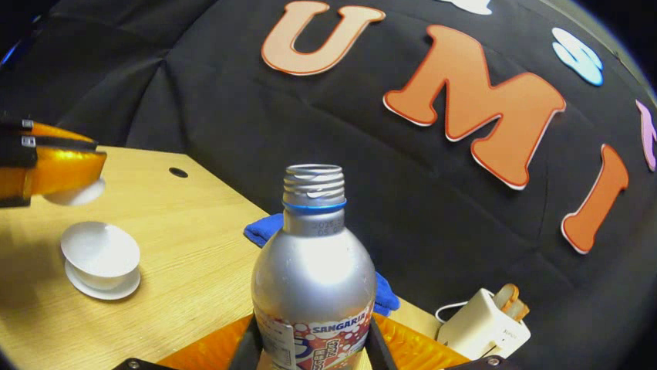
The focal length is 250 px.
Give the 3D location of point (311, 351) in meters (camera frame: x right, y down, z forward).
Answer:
(-0.007, 0.086, 0.090)

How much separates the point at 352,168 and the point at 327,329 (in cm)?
44.6

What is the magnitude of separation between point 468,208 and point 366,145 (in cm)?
25.4

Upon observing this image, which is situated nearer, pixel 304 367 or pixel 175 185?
pixel 304 367

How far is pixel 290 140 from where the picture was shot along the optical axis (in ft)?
1.837

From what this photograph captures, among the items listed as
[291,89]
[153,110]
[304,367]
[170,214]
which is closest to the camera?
[304,367]

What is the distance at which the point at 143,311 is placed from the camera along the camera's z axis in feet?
0.561

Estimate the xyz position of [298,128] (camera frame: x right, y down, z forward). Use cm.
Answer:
(-6.5, -14.6, 55.0)

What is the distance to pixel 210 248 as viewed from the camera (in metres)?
0.358

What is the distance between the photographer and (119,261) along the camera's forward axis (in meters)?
0.164

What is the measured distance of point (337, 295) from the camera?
3.52 inches

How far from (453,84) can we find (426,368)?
0.525 meters

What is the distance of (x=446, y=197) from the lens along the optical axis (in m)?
0.455

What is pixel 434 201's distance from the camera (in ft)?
1.527

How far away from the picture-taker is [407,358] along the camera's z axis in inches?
3.14

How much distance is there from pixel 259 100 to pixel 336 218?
0.553 m

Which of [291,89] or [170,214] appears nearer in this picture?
[170,214]

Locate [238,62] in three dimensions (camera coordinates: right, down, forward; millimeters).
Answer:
(-241, -401, 589)

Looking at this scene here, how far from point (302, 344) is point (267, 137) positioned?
0.543m

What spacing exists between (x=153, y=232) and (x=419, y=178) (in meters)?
0.490

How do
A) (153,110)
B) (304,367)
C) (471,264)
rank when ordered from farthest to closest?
(153,110) → (471,264) → (304,367)

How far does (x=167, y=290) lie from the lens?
8.76 inches

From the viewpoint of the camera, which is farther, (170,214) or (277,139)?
(277,139)
